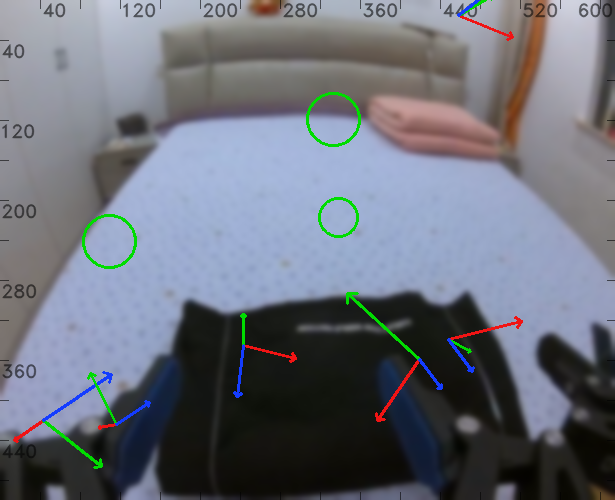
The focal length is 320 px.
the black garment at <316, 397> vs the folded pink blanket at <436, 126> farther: folded pink blanket
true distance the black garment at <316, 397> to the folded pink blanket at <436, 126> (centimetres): 136
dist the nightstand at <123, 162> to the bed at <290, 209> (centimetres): 146
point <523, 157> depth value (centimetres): 191
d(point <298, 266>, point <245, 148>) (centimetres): 80
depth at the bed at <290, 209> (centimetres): 92
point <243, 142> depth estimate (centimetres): 140
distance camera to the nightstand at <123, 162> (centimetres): 176
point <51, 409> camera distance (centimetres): 39
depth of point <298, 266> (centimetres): 73
